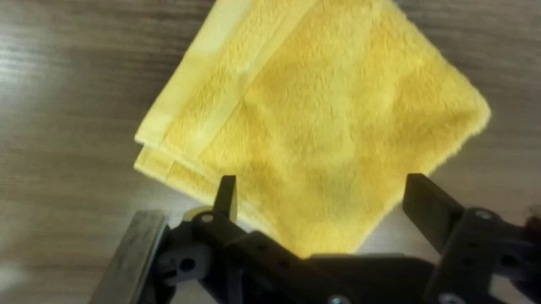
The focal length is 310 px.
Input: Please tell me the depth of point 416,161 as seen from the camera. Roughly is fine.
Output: Approx. 20 cm.
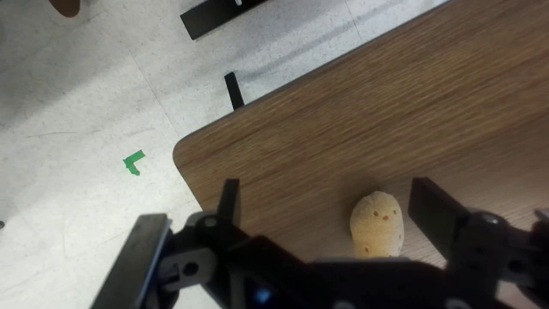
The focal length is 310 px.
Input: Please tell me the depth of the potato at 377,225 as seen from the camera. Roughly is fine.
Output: Approx. 24 cm.
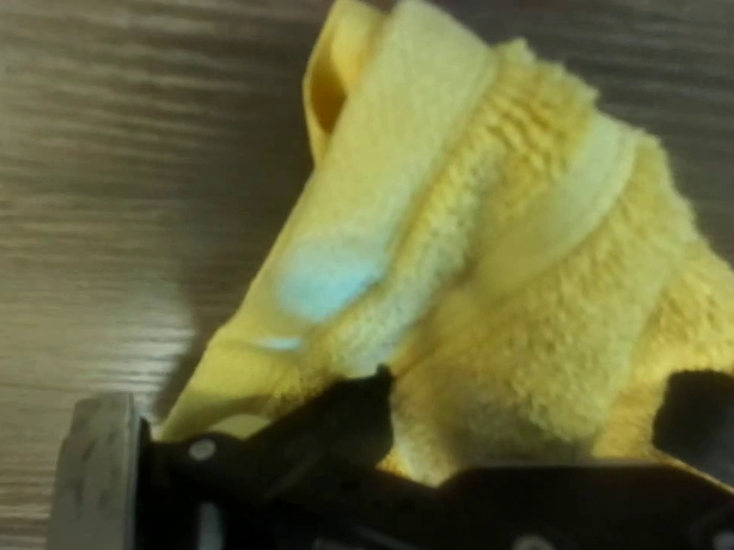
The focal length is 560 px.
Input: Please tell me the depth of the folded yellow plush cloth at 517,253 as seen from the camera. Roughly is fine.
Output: Approx. 11 cm.
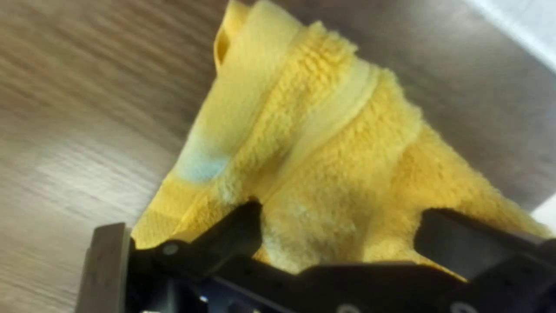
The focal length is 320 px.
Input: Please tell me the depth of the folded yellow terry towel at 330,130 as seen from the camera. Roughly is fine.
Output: Approx. 11 cm.
